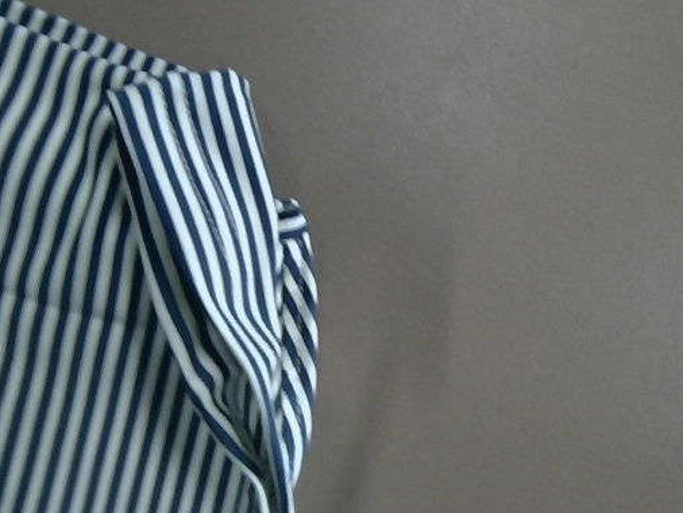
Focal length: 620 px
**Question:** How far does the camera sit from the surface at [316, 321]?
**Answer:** 20cm

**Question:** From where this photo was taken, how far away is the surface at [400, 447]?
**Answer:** 21cm

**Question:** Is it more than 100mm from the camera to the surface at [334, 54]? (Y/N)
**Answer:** Y

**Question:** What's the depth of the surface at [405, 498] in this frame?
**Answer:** 21cm

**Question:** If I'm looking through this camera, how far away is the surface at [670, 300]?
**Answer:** 24cm

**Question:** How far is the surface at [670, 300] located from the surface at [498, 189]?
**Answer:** 8cm

